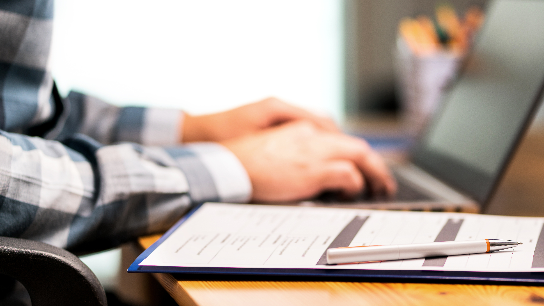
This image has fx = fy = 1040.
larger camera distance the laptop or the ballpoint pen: the laptop
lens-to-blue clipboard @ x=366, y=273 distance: 68 cm
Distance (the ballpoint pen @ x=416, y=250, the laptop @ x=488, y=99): 40 cm
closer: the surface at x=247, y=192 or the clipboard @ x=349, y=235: the clipboard @ x=349, y=235
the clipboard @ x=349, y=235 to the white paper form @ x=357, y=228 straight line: 2 cm
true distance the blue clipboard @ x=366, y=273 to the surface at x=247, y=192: 25 cm
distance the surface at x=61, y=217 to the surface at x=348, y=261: 24 cm
